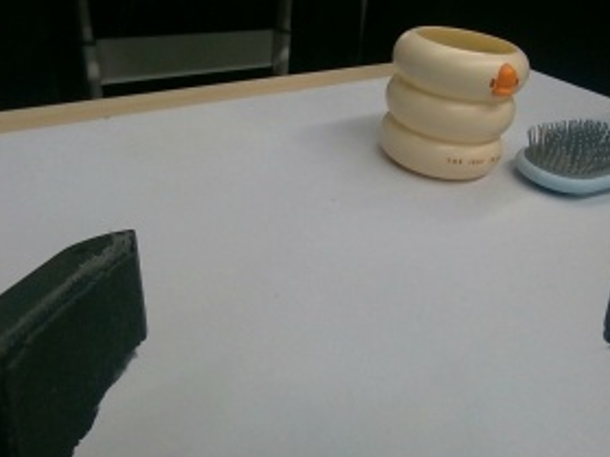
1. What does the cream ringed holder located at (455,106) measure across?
9.5 cm
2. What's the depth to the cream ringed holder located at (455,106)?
33.8 cm
